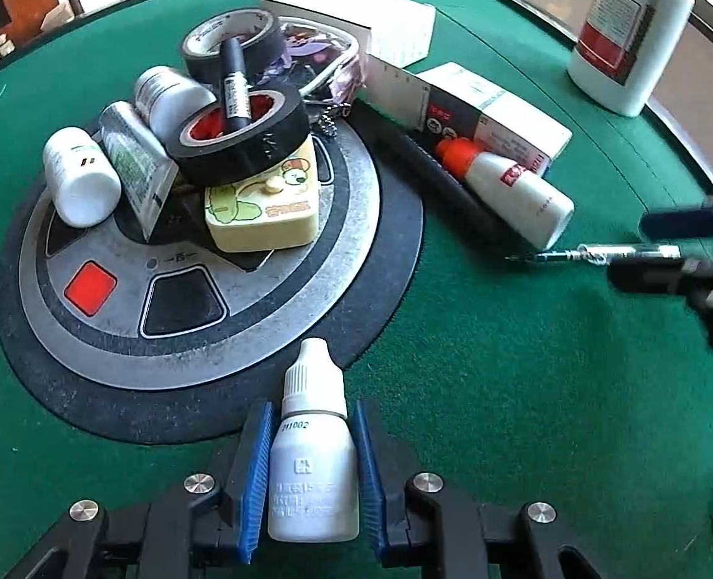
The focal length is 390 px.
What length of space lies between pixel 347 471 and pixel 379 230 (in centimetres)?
10.7

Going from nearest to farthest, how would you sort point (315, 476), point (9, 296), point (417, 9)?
point (315, 476) → point (9, 296) → point (417, 9)

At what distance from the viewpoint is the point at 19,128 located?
216 mm

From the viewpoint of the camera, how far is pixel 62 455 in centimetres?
11.6

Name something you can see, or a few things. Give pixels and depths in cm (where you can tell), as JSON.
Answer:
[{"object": "small white dropper bottle", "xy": [314, 473], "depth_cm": 9.6}, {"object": "orange-capped bottle", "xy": [514, 192], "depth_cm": 15.0}, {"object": "large white bottle", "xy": [633, 17]}, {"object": "yellow case", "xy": [264, 205], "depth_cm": 14.7}]

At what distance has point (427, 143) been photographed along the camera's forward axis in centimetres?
18.9

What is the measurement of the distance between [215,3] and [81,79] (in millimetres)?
165

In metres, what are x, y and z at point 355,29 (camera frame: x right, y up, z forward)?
(0.004, 0.150, 0.186)

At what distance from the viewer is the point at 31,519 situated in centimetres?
9.9

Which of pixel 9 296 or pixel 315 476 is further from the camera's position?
pixel 9 296

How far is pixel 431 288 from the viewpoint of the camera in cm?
15.9

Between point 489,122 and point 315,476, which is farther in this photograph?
point 489,122

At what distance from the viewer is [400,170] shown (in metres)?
0.19

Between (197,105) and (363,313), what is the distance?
0.413ft

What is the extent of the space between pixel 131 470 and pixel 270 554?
63mm

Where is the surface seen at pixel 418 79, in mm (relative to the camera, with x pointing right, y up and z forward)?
(34, 104, 170)

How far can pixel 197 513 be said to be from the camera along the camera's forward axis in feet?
0.22

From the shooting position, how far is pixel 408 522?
0.07m
